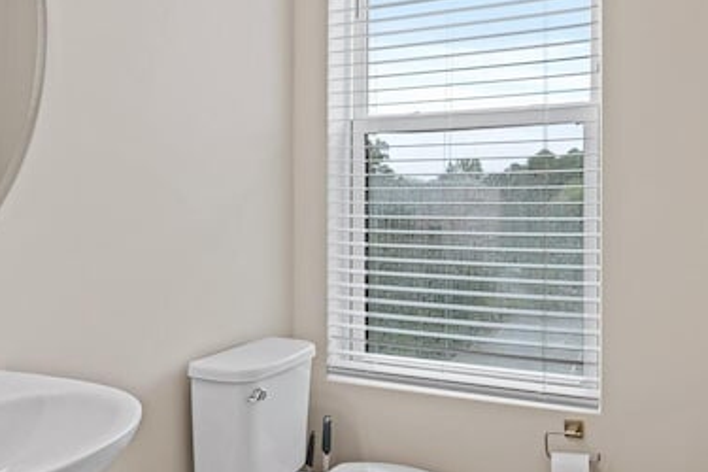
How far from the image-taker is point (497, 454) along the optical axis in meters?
1.87

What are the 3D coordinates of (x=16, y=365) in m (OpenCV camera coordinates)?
(-0.66, 0.25, 1.33)

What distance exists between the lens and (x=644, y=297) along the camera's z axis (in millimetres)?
1694

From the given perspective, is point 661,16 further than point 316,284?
No

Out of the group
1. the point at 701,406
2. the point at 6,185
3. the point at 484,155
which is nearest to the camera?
the point at 6,185

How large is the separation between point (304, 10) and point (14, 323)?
1308 mm

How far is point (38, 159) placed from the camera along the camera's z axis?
136cm

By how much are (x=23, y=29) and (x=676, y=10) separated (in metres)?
1.51

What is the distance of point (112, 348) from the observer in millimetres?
1528

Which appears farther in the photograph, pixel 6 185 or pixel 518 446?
pixel 518 446

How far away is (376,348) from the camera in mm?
2141

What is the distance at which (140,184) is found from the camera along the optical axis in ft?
5.21

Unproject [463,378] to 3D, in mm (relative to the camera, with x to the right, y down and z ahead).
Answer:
(329, 424, 1978)

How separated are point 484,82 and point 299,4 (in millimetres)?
668

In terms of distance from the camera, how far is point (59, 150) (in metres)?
1.40

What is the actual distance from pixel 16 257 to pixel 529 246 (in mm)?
1297

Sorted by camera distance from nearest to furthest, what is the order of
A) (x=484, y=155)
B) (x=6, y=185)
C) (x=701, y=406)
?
(x=6, y=185) < (x=701, y=406) < (x=484, y=155)

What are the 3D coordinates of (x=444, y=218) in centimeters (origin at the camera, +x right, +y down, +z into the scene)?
(28, -6, 201)

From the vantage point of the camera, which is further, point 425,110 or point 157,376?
point 425,110

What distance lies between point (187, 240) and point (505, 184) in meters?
0.91

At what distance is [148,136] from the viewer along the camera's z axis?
5.26ft

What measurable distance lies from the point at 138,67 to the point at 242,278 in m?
0.66

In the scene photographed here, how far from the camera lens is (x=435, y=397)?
1956mm
